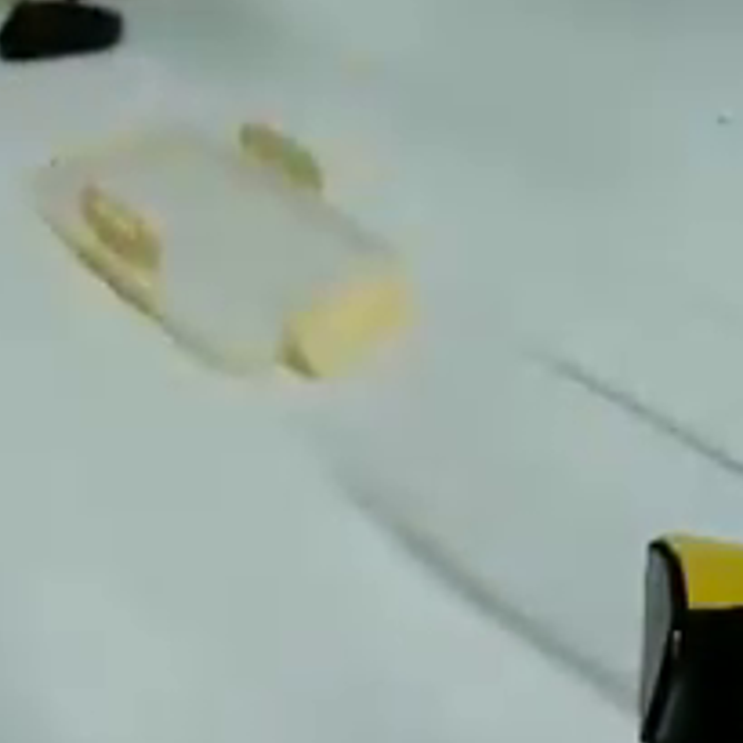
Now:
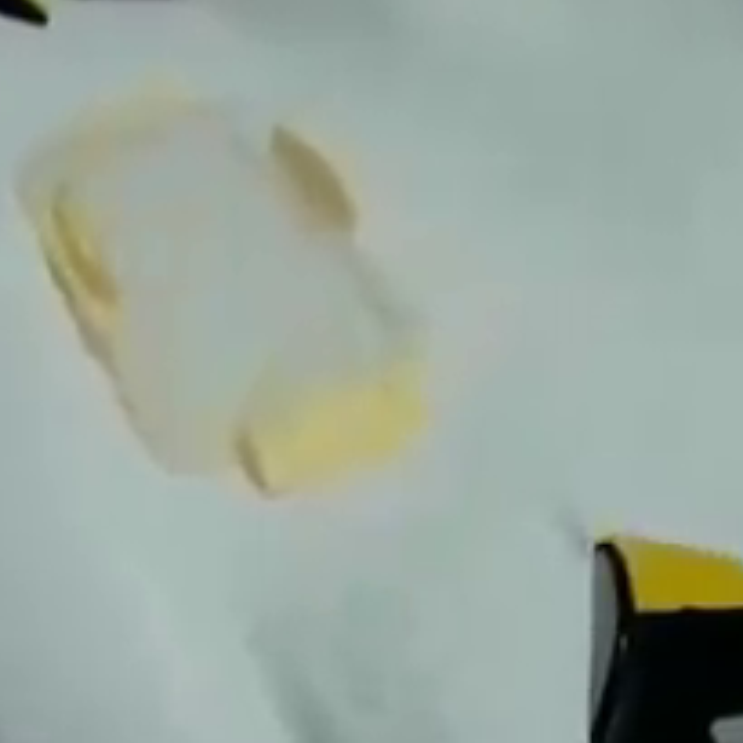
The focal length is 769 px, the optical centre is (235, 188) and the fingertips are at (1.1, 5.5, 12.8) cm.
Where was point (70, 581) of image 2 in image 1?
[171, 465]
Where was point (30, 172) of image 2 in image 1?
[35, 188]
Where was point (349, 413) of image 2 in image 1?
[358, 315]
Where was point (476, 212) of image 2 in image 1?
[416, 165]
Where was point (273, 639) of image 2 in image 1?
[346, 472]
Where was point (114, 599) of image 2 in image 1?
[212, 471]
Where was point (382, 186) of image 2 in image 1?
[338, 155]
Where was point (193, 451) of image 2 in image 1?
[244, 359]
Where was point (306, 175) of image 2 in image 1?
[274, 155]
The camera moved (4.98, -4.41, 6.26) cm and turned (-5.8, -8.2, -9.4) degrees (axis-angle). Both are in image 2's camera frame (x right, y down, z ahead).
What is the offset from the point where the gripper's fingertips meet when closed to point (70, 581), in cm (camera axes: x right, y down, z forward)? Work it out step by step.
Same point in image 1: (171, 465)
Lens distortion: too large to triangulate
Depth ≈ 19.4 cm
Right of the camera ≈ -4.7 cm
Down from the camera ≈ 11.2 cm
Offset = (right, down, depth) - fingertips = (-4.7, 11.2, 19.4) - (1.1, 5.5, 12.8) = (-5.8, 5.7, 6.6) cm
Is that point where the fingertips would close? no
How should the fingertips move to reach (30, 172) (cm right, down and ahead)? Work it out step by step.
Same point in image 1: (35, 188)
Lens distortion: small
Without the rotation = (35, 188) rotated by (5.8, 8.2, 9.4) degrees = (157, 88)
Disparity in x = 157 - 30 = 127 px
Pixels from centre = 157 - 235 = -78 px
Depth = (focal length × move right - pixels from centre × move ahead) / disparity = (769 × 4.98 - (-78) × 6.26) / 127 = (3829.62 - (-488.28)) / 127 = 4317.9 / 127 = 34.0 cm
Right of the camera ≈ -9.3 cm
Down from the camera ≈ -0.7 cm
Offset = (right, down, depth) - fingertips = (-9.3, -0.7, 34.0) - (1.1, 5.5, 12.8) = (-10.4, -6.2, 21.2) cm
Is that point where the fingertips would close? no
